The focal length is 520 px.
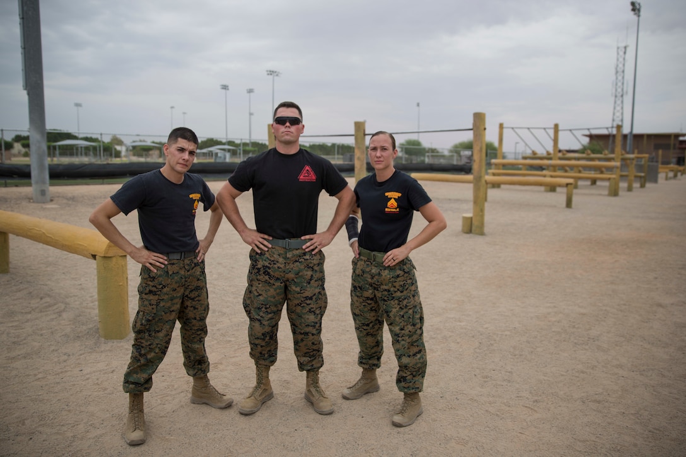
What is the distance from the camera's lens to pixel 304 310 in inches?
117

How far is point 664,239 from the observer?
875 cm

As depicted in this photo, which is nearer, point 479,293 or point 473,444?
point 473,444

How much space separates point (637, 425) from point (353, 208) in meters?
1.99

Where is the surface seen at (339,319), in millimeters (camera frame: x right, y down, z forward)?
(-32, 825, 4695)

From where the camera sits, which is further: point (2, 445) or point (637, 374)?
point (637, 374)

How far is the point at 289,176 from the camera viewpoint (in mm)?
2898

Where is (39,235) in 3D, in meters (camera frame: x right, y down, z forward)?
(-2.77, 0.06, 4.71)

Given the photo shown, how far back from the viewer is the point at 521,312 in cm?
488

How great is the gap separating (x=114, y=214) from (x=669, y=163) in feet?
157

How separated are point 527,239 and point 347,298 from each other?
470cm

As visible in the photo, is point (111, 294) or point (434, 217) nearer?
point (434, 217)

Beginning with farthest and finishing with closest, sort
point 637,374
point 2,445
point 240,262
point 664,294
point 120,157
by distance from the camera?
1. point 120,157
2. point 240,262
3. point 664,294
4. point 637,374
5. point 2,445

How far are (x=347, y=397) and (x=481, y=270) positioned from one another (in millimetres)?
3825

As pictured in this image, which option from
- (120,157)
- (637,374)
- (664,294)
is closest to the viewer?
(637,374)

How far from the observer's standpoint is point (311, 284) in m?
2.95

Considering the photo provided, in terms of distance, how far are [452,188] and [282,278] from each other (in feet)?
61.8

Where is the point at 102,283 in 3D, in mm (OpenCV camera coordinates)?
(-1847, 426, 3967)

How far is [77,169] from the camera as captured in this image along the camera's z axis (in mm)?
15984

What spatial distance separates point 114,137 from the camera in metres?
22.7

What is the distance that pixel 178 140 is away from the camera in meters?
2.79

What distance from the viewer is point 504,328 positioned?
444cm

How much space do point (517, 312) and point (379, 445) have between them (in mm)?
2679
